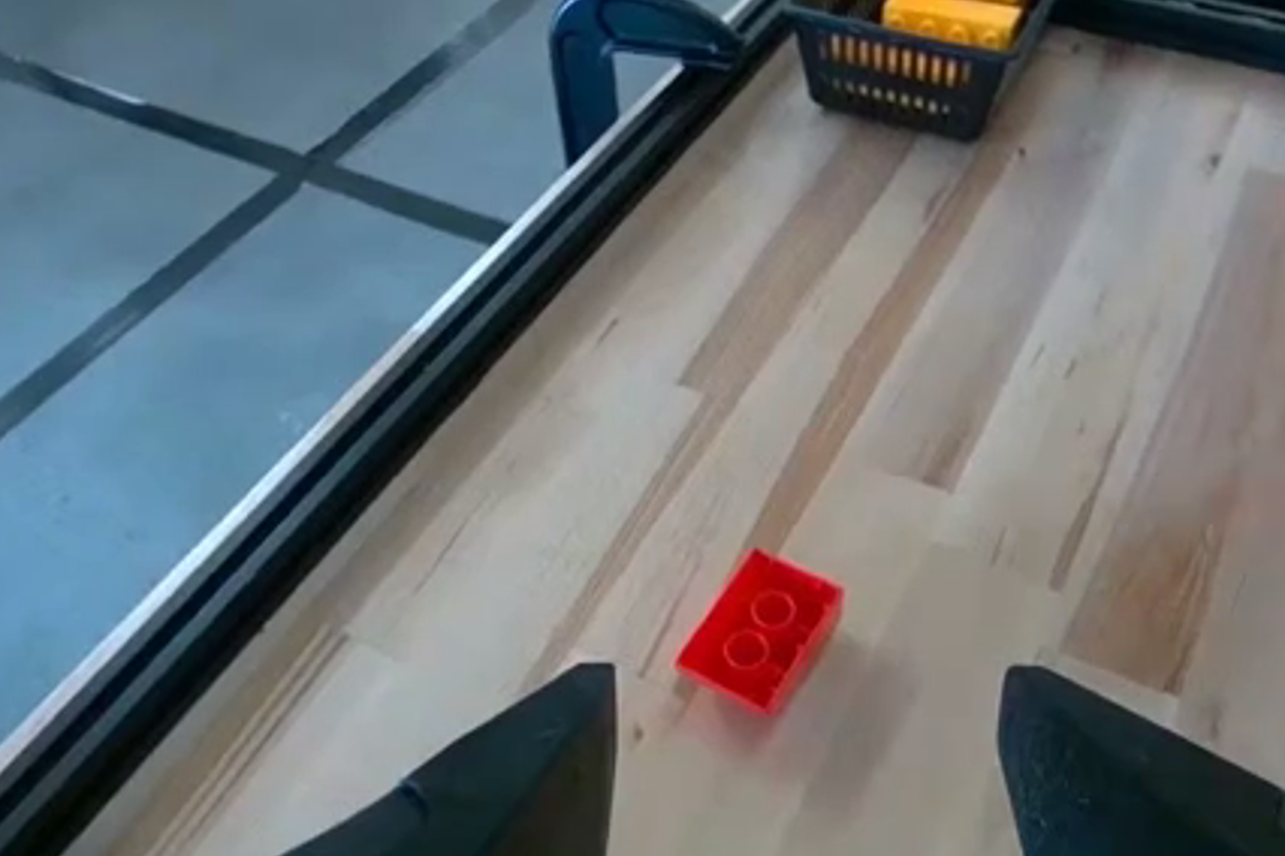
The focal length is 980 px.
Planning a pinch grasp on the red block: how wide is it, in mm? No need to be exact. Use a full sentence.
A grasp on the red block requires a jaw opening of about 34 millimeters.
